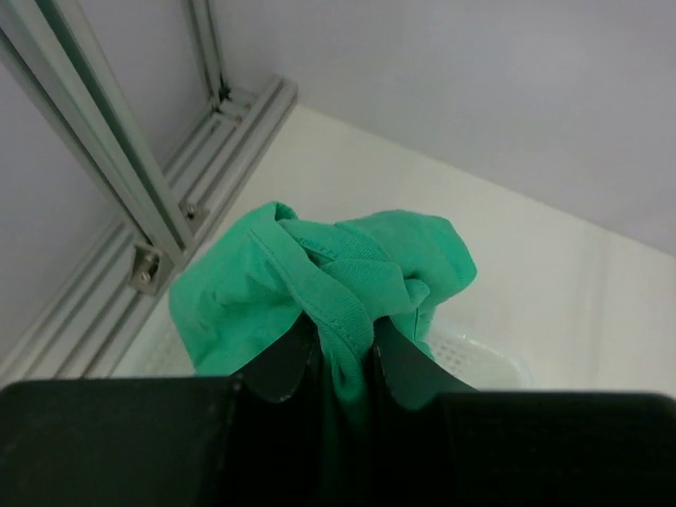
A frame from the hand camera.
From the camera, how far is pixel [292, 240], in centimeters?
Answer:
11.6 centimeters
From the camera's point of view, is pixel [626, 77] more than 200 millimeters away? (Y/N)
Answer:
Y
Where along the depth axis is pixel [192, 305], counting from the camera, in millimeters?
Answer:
152 millimeters
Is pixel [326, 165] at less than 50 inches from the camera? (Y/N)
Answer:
Y
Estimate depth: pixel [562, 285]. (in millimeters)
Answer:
549 millimeters
